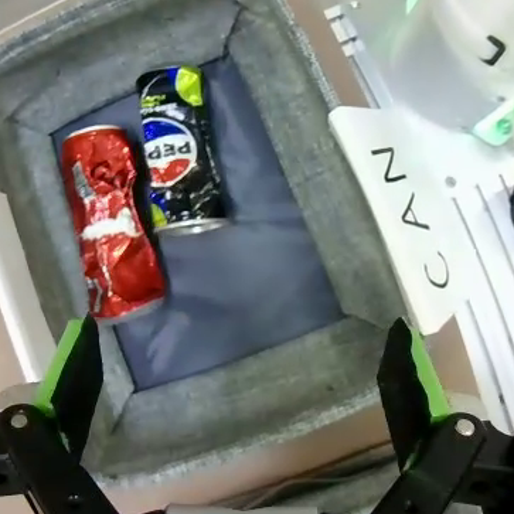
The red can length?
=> Around 130 mm
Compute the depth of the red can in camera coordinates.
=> Around 329 mm
